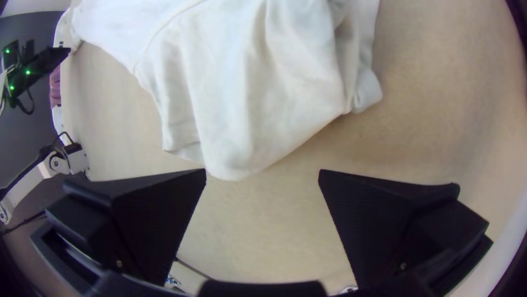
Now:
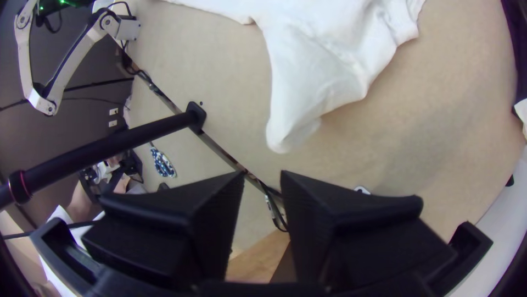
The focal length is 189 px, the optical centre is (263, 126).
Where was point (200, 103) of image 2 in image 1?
hidden
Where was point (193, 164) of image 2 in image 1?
[187, 278]
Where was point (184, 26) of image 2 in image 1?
[112, 163]
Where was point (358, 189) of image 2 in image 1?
[348, 289]
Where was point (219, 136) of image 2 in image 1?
[193, 263]
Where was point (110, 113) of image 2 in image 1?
hidden
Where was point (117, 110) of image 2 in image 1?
hidden
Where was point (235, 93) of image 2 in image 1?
hidden
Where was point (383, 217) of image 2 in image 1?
on the gripper
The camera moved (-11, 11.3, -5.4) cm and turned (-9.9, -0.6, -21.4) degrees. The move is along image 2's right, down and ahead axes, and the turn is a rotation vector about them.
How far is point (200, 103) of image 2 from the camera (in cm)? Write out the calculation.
Same point in image 1: hidden, so can't triangulate
Estimated depth ≈ 33.0 cm
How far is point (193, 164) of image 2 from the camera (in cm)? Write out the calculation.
Same point in image 1: (187, 278)
Lens distortion: too large to triangulate
Estimated depth ≈ 38.4 cm
